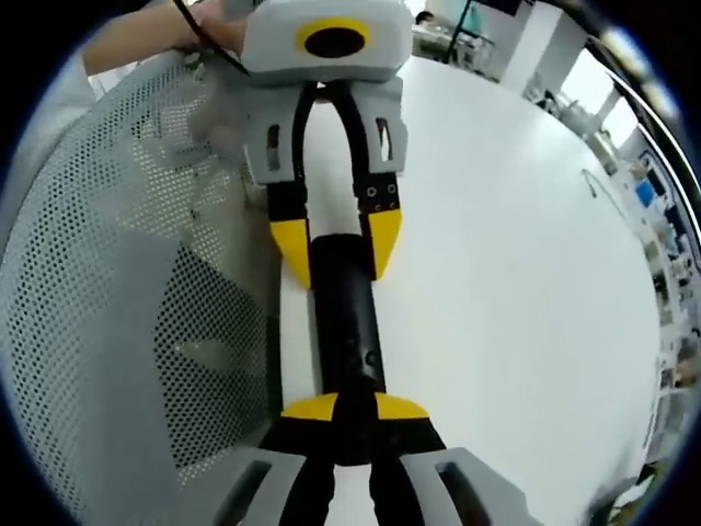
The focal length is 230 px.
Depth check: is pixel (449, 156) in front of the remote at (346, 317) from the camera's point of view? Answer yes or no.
No.
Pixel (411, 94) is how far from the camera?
0.274 m.
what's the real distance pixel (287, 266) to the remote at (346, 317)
0.054 m.
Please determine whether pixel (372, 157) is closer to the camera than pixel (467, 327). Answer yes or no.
Yes.
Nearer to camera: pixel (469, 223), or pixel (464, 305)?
Pixel (464, 305).
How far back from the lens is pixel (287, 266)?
0.156 m.
